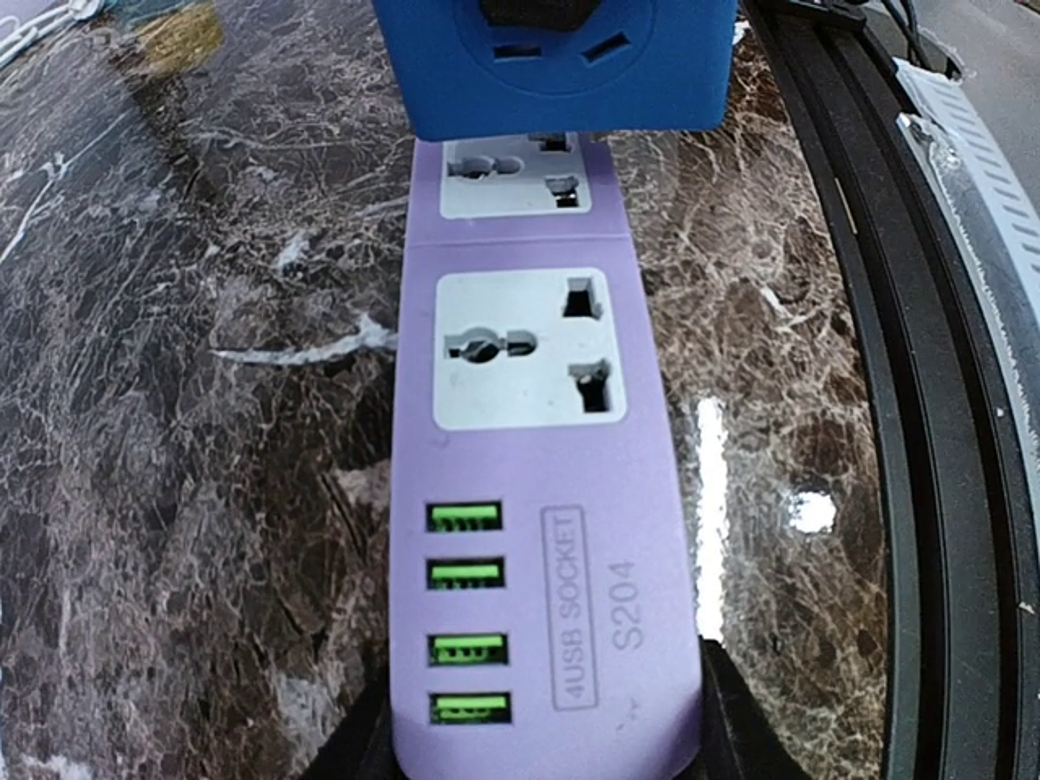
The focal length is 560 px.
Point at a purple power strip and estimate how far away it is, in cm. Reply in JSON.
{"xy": [597, 686], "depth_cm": 7.5}
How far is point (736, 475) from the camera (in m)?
0.122
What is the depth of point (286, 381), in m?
0.137
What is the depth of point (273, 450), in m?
0.129
